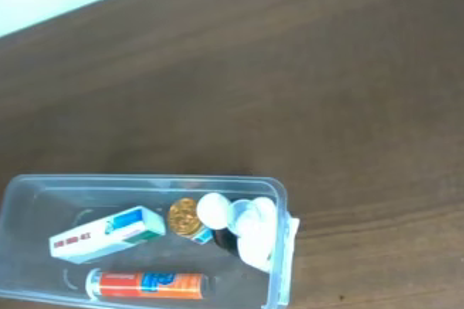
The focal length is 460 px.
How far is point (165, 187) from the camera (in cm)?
48.6
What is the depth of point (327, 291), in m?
0.48
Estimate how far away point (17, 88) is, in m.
0.69
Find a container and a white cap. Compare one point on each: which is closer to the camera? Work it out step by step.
Container: at (51, 201), depth ≈ 57.0 cm
White cap: at (212, 203), depth ≈ 42.4 cm
Comparison: 42.4 < 57.0
Closer: white cap
